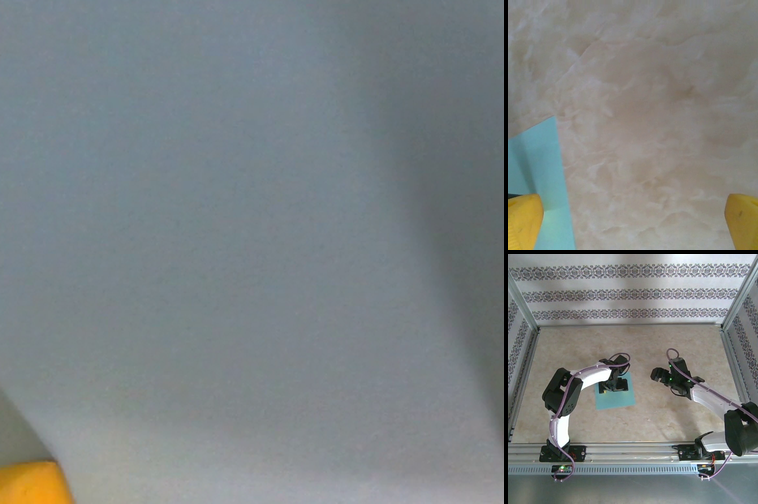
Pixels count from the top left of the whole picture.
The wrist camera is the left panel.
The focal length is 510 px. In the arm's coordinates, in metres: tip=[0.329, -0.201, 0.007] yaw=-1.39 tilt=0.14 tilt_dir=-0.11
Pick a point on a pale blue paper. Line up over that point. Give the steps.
Pale blue paper: at (280, 244)
Going straight down, the gripper lands at: (301, 487)
Gap right in the image ≈ -0.004 m
Gap up in the image ≈ 0.045 m
Image right, in the arm's axes = (cos(yaw), sin(yaw)) = (cos(-1.39), sin(-1.39)) = (0.180, -0.984)
Image up, in the arm's axes = (-sin(yaw), cos(yaw)) = (0.984, 0.180)
Move = gap right × image right + gap up × image up = -0.004 × (0.180, -0.984) + 0.045 × (0.984, 0.180) = (0.044, 0.012) m
Target = tip + move = (0.329, -0.201) + (0.044, 0.012) = (0.373, -0.189) m
Distance to move = √(0.044² + 0.012²) = 0.046 m
Lined up already (within 0.02 m)? 0.046 ≥ 0.02, so no
